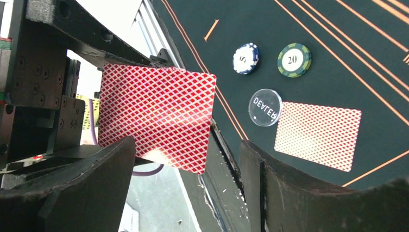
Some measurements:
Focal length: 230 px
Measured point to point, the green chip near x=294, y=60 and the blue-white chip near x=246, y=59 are 2.7 inches apart.
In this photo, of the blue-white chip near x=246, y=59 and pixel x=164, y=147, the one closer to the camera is pixel x=164, y=147.
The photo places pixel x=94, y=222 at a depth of 3.5 inches.
